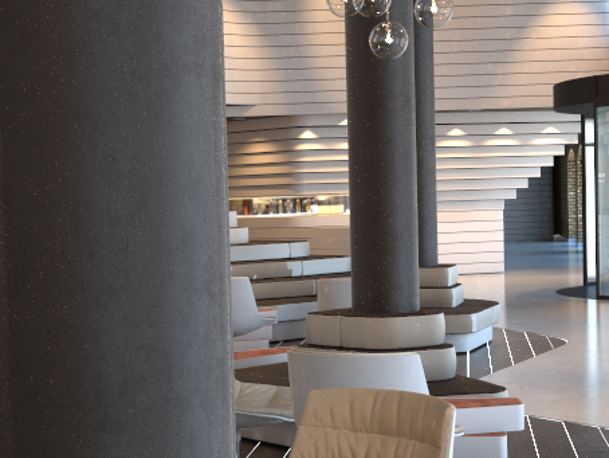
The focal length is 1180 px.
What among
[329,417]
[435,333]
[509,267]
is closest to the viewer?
[329,417]

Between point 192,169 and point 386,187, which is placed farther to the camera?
point 386,187

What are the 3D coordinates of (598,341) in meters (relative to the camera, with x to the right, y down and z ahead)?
(2.62, 1.01, 10.81)

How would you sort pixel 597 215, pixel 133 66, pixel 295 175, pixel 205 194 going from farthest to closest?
1. pixel 295 175
2. pixel 597 215
3. pixel 205 194
4. pixel 133 66

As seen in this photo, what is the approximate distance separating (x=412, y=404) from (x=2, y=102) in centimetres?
248

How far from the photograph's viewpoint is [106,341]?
120cm

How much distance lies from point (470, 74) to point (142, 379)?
715 inches

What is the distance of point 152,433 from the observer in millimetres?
1228

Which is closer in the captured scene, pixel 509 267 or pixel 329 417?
pixel 329 417

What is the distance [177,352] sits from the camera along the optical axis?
125 centimetres

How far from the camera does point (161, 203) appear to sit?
124 cm

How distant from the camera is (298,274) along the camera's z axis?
40.5 feet

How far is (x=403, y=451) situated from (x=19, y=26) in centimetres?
251

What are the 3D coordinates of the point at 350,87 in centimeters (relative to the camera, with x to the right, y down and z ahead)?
(25, -77, 658)

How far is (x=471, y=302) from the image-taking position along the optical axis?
11.1 m

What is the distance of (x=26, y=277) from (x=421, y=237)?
978 centimetres

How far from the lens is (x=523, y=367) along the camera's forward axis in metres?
9.30

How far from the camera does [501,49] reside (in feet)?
62.4

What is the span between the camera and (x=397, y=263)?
21.4 feet

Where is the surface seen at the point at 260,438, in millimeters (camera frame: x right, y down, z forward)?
(-243, 1162, 6534)

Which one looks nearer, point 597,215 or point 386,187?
point 386,187

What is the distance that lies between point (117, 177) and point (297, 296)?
1078 centimetres

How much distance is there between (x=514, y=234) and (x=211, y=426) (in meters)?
35.1
